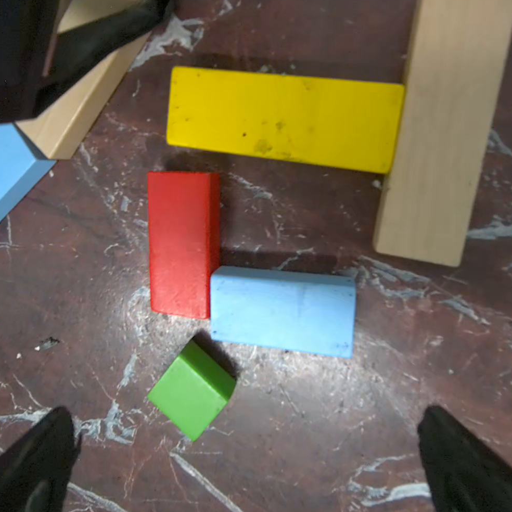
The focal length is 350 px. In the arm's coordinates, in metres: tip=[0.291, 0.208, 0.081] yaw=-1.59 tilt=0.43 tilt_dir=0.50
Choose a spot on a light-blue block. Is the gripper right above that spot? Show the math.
Light-blue block: pixel (285, 310)
Going straight down, the gripper lands at: (275, 339)
Gap right in the picture ≈ 0.004 m
Gap up in the picture ≈ 0.012 m
Picture right, in the arm's axes = (cos(yaw), sin(yaw)) = (cos(-1.59), sin(-1.59)) = (-0.019, -1.000)
Picture up, in the arm's axes = (-sin(yaw), cos(yaw)) = (1.000, -0.019)
Move = gap right × picture right + gap up × picture up = 0.004 × (-0.019, -1.000) + 0.012 × (1.000, -0.019) = (0.012, -0.004) m
Goal = tip + move = (0.291, 0.208) + (0.012, -0.004) = (0.303, 0.204) m
Length of the move = √(0.012² + (-0.004)²) = 0.013 m
Lined up (within 0.02 m)? 0.013 < 0.02, so yes
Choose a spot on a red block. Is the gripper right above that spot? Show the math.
Red block: pixel (185, 250)
Going straight down, the gripper lands at: (275, 339)
Gap right in the picture ≈ -0.041 m
Gap up in the picture ≈ 0.034 m
Picture right, in the arm's axes = (cos(yaw), sin(yaw)) = (cos(-1.59), sin(-1.59)) = (-0.019, -1.000)
Picture up, in the arm's axes = (-sin(yaw), cos(yaw)) = (1.000, -0.019)
Move = gap right × picture right + gap up × picture up = -0.041 × (-0.019, -1.000) + 0.034 × (1.000, -0.019) = (0.035, 0.040) m
Goal = tip + move = (0.291, 0.208) + (0.035, 0.040) = (0.326, 0.248) m
Length of the move = √(0.035² + 0.040²) = 0.053 m
Lined up (within 0.02 m)? 0.053 ≥ 0.02, so no
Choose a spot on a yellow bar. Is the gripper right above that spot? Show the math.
Yellow bar: pixel (323, 122)
Going straight down, the gripper lands at: (275, 339)
Gap right in the picture ≈ 0.017 m
Gap up in the picture ≈ 0.083 m
Picture right, in the arm's axes = (cos(yaw), sin(yaw)) = (cos(-1.59), sin(-1.59)) = (-0.019, -1.000)
Picture up, in the arm's axes = (-sin(yaw), cos(yaw)) = (1.000, -0.019)
Move = gap right × picture right + gap up × picture up = 0.017 × (-0.019, -1.000) + 0.083 × (1.000, -0.019) = (0.083, -0.019) m
Goal = tip + move = (0.291, 0.208) + (0.083, -0.019) = (0.374, 0.189) m
Length of the move = √(0.083² + (-0.019)²) = 0.085 m
Lined up (within 0.02 m)? 0.085 ≥ 0.02, so no
